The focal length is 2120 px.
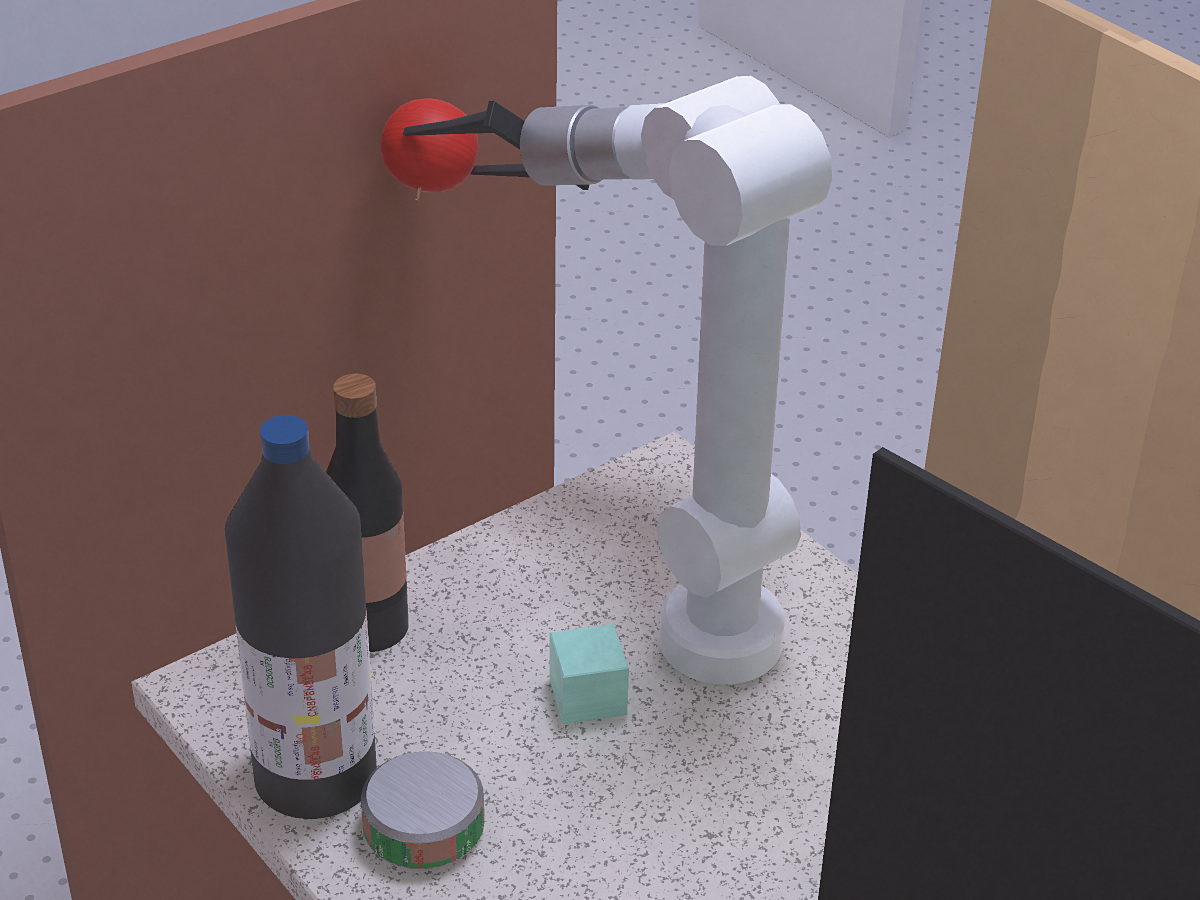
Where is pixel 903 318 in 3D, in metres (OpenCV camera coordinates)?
(0.476, -0.206, 3.327)

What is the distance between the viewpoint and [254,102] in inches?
64.42

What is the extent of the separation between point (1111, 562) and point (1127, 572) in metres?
0.019

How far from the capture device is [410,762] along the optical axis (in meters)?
1.489

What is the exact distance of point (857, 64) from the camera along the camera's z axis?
3.768 metres

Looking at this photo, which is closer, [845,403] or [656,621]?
[656,621]

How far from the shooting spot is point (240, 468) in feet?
5.977

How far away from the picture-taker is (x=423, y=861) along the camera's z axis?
4.750 ft

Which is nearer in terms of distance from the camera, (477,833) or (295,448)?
(295,448)

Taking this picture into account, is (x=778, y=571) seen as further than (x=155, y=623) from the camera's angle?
No

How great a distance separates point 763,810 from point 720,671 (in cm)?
12.7

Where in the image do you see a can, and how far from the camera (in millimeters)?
[422, 810], 1453 millimeters

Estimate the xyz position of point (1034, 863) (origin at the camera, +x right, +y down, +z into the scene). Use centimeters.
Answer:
(22.7, 21.6, 111.0)

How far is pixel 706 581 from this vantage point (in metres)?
1.546

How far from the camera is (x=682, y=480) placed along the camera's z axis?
1801mm

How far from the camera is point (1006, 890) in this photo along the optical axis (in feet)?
3.727

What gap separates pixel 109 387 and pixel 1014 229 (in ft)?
2.683

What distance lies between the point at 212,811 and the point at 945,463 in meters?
0.798
